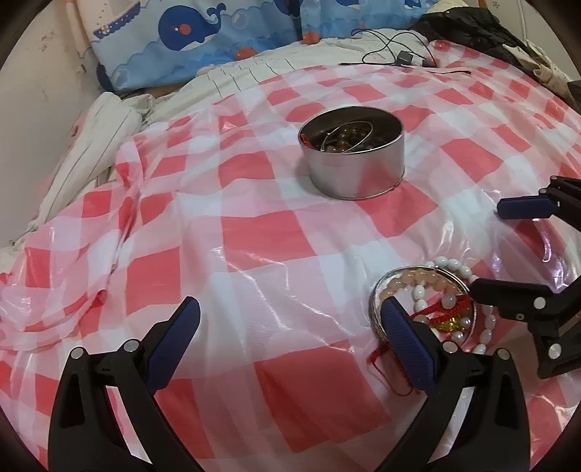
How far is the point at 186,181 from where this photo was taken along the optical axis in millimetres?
246

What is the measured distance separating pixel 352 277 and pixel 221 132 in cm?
35.1

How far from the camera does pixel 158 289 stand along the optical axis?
147 millimetres

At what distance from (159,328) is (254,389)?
0.055 meters

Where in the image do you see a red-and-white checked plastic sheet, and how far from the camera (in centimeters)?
[261,225], 16.4 centimeters

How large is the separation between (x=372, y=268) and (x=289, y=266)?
0.052m

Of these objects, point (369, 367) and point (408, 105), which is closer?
point (369, 367)

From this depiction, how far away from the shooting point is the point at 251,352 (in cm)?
10.5

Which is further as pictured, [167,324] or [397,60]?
[397,60]

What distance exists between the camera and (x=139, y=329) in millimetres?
130

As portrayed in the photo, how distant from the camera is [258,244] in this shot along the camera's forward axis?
148mm

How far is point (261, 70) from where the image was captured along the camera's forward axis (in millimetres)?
519

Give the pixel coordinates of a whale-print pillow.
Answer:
[189,40]

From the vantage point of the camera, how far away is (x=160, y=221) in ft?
0.646

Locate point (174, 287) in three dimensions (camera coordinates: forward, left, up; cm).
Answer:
(14.7, 8.4, -3.7)

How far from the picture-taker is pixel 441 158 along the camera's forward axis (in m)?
0.167

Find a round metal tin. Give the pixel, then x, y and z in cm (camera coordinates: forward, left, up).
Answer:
(355, 171), at (16.5, -5.2, 5.1)

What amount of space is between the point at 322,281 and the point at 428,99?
30.1 centimetres

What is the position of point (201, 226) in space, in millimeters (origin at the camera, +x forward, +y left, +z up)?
(157, 64, 8)

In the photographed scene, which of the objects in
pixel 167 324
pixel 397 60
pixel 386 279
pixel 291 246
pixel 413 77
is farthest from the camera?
pixel 397 60
